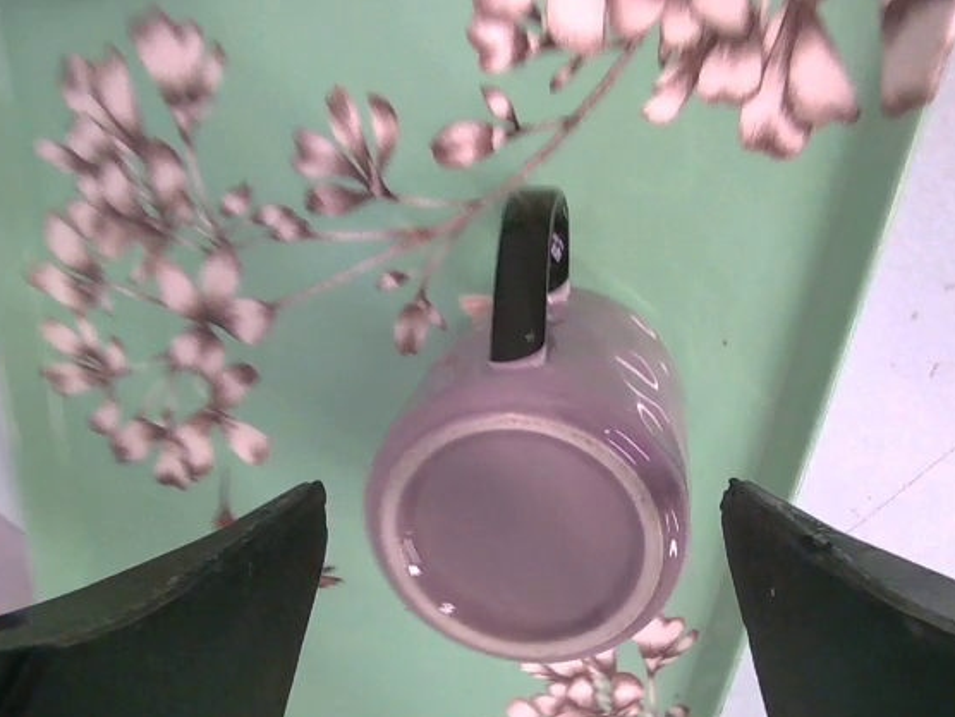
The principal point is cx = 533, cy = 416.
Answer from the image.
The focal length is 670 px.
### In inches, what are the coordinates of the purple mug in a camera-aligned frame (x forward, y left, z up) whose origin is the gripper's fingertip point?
0.1, 0.0, 0.1

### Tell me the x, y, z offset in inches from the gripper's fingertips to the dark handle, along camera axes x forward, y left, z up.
0.3, -0.1, 2.2

